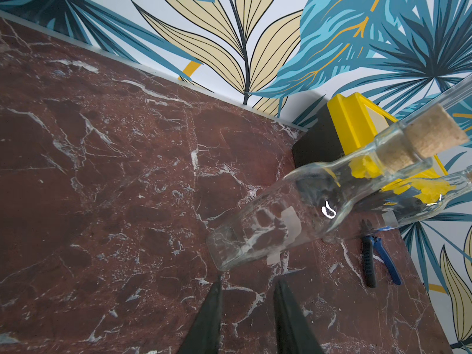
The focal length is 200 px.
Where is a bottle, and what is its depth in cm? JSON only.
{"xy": [303, 207], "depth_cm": 15.4}
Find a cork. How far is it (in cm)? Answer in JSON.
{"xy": [434, 133], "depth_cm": 10.0}
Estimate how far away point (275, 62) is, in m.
0.438
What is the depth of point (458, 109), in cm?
57.7
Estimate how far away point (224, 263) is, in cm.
27.9
